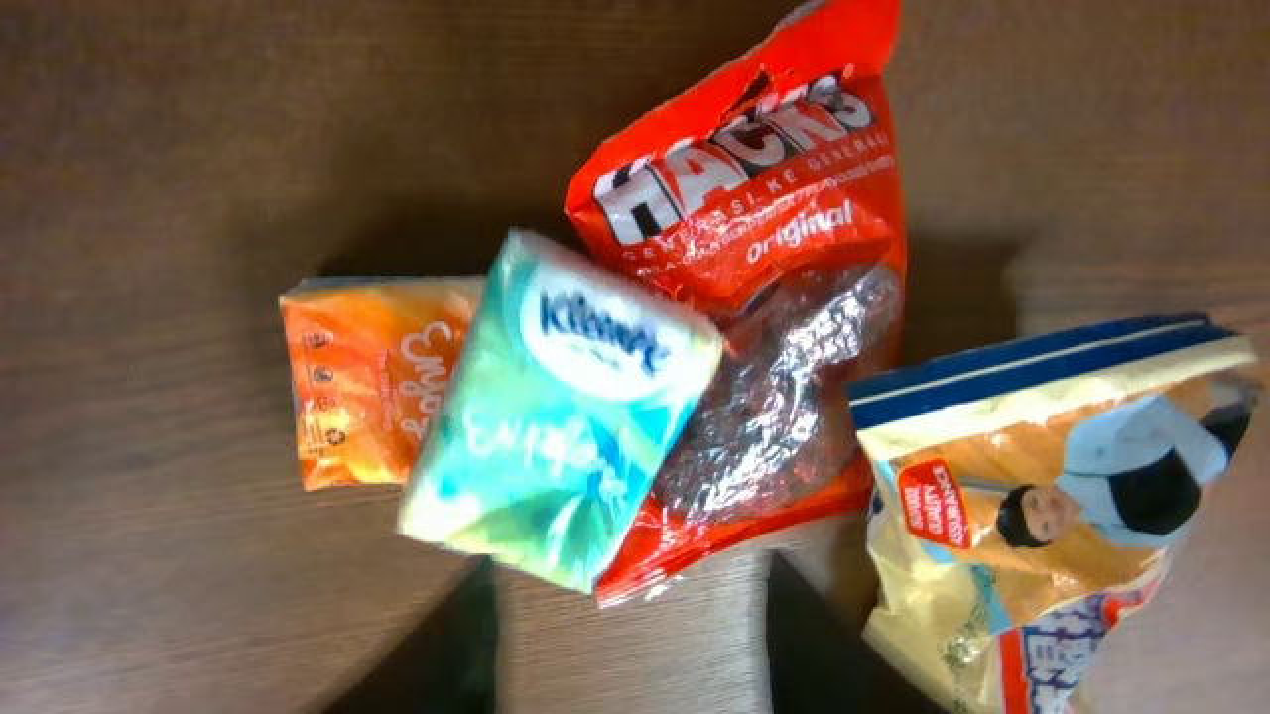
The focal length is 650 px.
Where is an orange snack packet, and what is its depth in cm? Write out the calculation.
Pixel: (378, 330)
Endpoints: (381, 280), (381, 482)
Size in the image = 482 - 280 = 202 px
Real size ≈ 4.9 cm
Depth = focal length · real size / size in the image = 650 · 4.9 / 202 = 15.8 cm
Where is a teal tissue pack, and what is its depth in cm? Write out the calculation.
Pixel: (588, 359)
Endpoints: (507, 564), (620, 278)
Size in the image = √((620 - 507)² + (564 - 278)²) = 308 px
Real size ≈ 7.0 cm
Depth = focal length · real size / size in the image = 650 · 7.0 / 308 = 14.8 cm
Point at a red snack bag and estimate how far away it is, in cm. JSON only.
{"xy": [735, 199], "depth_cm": 16.1}
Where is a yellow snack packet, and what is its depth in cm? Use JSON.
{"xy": [1052, 439], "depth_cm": 18.4}
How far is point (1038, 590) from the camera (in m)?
0.182
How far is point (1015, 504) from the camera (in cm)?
17.9
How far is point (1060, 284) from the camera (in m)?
0.239
